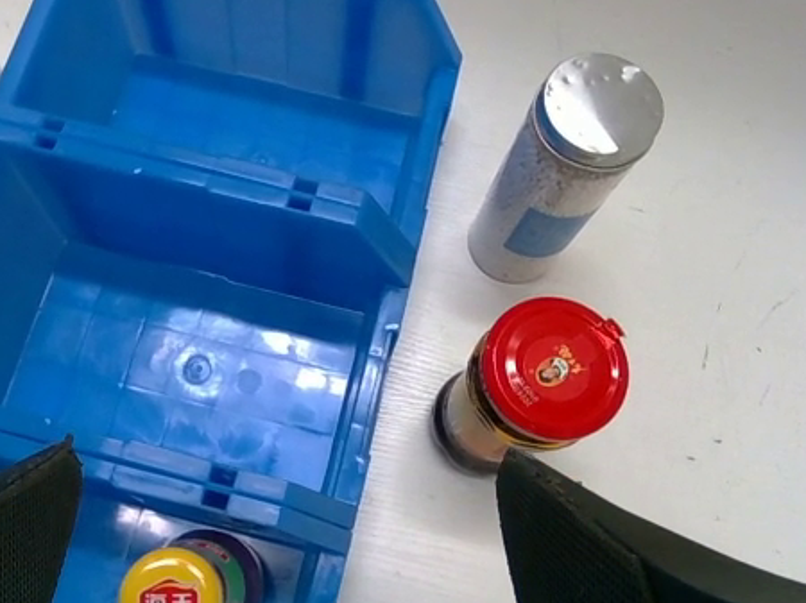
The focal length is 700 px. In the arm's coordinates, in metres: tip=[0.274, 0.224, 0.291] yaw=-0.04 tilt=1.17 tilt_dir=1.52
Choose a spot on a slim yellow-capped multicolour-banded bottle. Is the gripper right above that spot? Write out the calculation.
Slim yellow-capped multicolour-banded bottle: pixel (190, 594)
Going straight down, the gripper lands at: (298, 531)
Gap right in the image ≈ -0.033 m
Gap up in the image ≈ -0.027 m
Image right, in the arm's axes = (cos(yaw), sin(yaw)) = (cos(-0.04), sin(-0.04)) = (0.999, -0.040)
Image up, in the arm's axes = (-sin(yaw), cos(yaw)) = (0.040, 0.999)
Move = gap right * image right + gap up * image up = -0.033 * (0.999, -0.040) + (-0.027) * (0.040, 0.999) = (-0.034, -0.026) m
New position = tip + move = (0.274, 0.224) + (-0.034, -0.026) = (0.240, 0.198) m
Length of the move = sqrt((-0.034)^2 + (-0.026)^2) = 0.043 m
Lined up (within 0.02 m)? 0.043 >= 0.02, so no
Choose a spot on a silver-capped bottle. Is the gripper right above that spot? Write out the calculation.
Silver-capped bottle: pixel (595, 115)
Going straight down, the gripper lands at: (298, 531)
Gap right in the image ≈ 0.137 m
Gap up in the image ≈ 0.187 m
Image right, in the arm's axes = (cos(yaw), sin(yaw)) = (cos(-0.04), sin(-0.04)) = (0.999, -0.040)
Image up, in the arm's axes = (-sin(yaw), cos(yaw)) = (0.040, 0.999)
Move = gap right * image right + gap up * image up = 0.137 * (0.999, -0.040) + 0.187 * (0.040, 0.999) = (0.144, 0.181) m
New position = tip + move = (0.274, 0.224) + (0.144, 0.181) = (0.418, 0.405) m
Length of the move = sqrt(0.144^2 + 0.181^2) = 0.231 m
Lined up (within 0.02 m)? 0.231 >= 0.02, so no
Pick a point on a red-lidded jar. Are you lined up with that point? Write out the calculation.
Red-lidded jar: pixel (543, 380)
Going straight down, the gripper lands at: (298, 531)
Gap right in the image ≈ 0.107 m
Gap up in the image ≈ 0.062 m
Image right, in the arm's axes = (cos(yaw), sin(yaw)) = (cos(-0.04), sin(-0.04)) = (0.999, -0.040)
Image up, in the arm's axes = (-sin(yaw), cos(yaw)) = (0.040, 0.999)
Move = gap right * image right + gap up * image up = 0.107 * (0.999, -0.040) + 0.062 * (0.040, 0.999) = (0.109, 0.058) m
New position = tip + move = (0.274, 0.224) + (0.109, 0.058) = (0.383, 0.282) m
Length of the move = sqrt(0.109^2 + 0.058^2) = 0.123 m
Lined up (within 0.02 m)? 0.123 >= 0.02, so no
